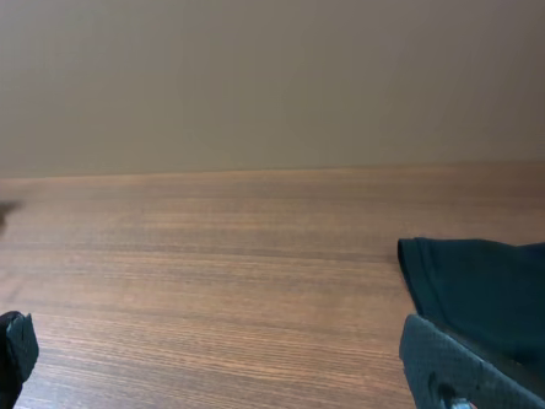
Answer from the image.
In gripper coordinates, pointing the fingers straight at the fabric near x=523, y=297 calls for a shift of 0.25 m to the right and 0.14 m down.
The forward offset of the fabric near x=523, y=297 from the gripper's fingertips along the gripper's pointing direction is 0.18 m.
